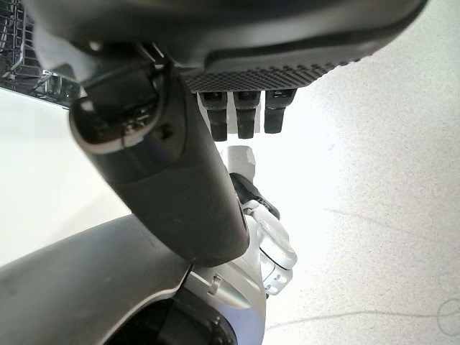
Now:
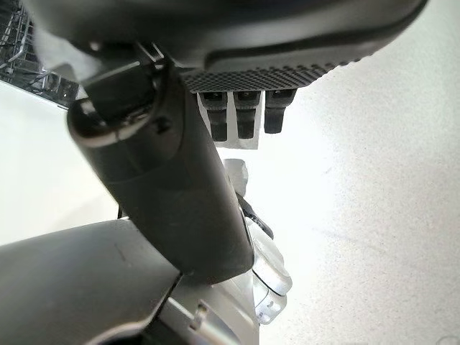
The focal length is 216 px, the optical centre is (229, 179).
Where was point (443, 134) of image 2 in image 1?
[446, 101]
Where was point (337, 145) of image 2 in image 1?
[339, 121]
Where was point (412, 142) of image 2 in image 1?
[415, 111]
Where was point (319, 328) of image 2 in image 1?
[330, 295]
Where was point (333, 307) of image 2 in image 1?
[342, 276]
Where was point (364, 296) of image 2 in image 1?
[372, 264]
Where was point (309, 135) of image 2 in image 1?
[311, 113]
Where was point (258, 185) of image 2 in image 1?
[263, 167]
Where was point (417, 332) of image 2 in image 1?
[425, 294]
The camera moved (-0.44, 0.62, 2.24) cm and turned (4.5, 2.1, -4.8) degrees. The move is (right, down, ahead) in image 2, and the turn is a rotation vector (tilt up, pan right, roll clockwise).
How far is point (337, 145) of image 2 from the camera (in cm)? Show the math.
Match in image 1: (339, 121)
Lens distortion: small
With the camera's turn undone = (339, 121) rotated by (-4.5, -2.1, 4.8) degrees = (331, 148)
Shift in x = 331 - 337 = -6 px, too small to triangulate
Depth ~ 58.4 cm
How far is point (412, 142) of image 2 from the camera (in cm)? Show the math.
Match in image 1: (415, 111)
Lens distortion: small
With the camera's turn undone = (415, 111) rotated by (-4.5, -2.1, 4.8) degrees = (403, 146)
Shift in x = 403 - 412 = -9 px, too small to triangulate
Depth ~ 55.9 cm
